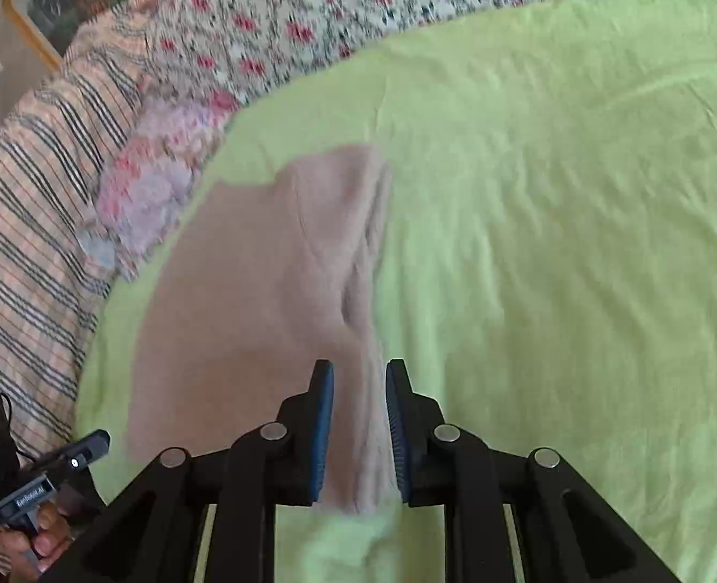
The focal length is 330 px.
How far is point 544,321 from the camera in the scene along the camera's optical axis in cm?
15.8

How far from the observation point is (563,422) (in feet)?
0.387

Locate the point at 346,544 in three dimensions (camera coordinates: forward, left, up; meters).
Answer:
(0.143, 0.006, -0.138)

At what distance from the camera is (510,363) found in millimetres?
159

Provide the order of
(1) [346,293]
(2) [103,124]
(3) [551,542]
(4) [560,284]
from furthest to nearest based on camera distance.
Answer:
(2) [103,124] → (1) [346,293] → (4) [560,284] → (3) [551,542]

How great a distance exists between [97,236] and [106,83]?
1.150ft

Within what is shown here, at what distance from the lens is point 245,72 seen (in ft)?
1.699

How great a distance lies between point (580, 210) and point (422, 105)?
0.226m

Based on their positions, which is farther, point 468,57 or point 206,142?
point 206,142

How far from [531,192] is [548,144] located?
0.058m

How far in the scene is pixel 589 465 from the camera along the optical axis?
0.099m

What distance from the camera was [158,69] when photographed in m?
0.529

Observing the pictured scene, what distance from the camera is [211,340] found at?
21.5 cm

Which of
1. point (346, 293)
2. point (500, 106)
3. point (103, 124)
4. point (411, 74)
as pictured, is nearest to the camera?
point (346, 293)

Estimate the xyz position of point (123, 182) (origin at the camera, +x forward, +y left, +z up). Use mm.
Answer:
(541, 489, 225)

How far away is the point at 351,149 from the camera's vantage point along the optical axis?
0.920ft

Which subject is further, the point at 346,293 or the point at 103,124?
the point at 103,124

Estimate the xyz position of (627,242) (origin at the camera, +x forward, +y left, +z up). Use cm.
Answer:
(14.1, -15.2, 2.7)

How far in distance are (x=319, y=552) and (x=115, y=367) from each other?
1.377 feet

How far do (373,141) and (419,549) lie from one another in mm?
363

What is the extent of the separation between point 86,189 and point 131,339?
40.8 cm

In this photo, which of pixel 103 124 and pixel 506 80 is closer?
pixel 506 80

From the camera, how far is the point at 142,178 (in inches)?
21.53
